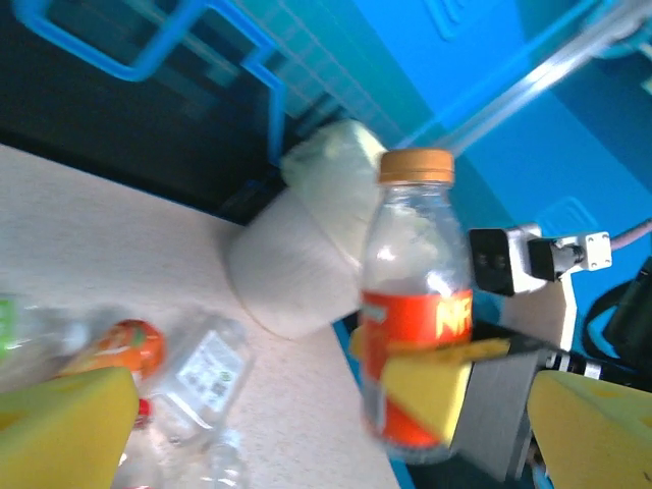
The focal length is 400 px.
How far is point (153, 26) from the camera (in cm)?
43.3
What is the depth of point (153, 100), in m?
0.504
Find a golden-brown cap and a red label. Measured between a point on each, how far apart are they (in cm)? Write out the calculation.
Golden-brown cap: pixel (401, 165), depth ≈ 19.0 cm
Red label: pixel (399, 323), depth ≈ 19.0 cm
Offset across the image ≈ 7.6 cm
Depth offset = 19.0 - 19.0 = 0.0 cm
Distance = √(offset across the image² + depth offset²) = √(7.6² + 0.0²) = 7.6 cm
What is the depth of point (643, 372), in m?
0.221
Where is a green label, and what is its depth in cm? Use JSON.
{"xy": [7, 306], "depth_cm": 31.1}
